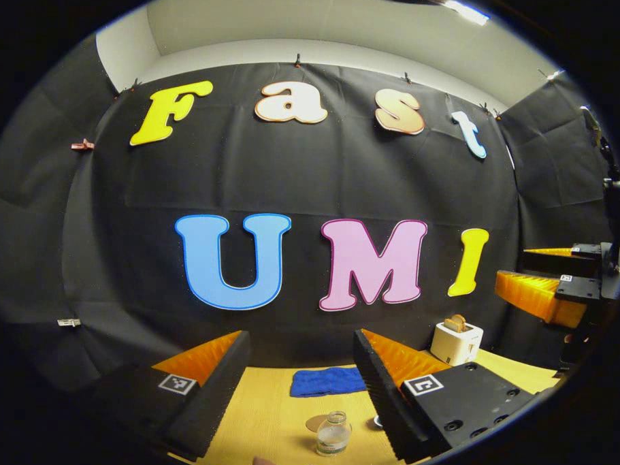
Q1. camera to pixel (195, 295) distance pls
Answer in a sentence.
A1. Pixel (195, 295) is at a depth of 55.8 cm.

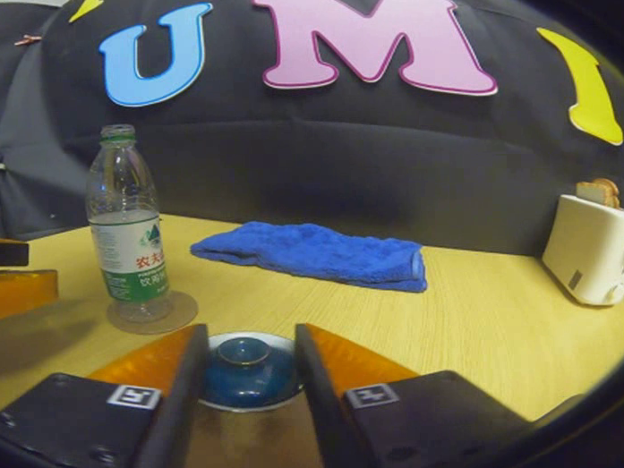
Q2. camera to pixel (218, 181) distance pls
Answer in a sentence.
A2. Pixel (218, 181) is at a depth of 52.7 cm.

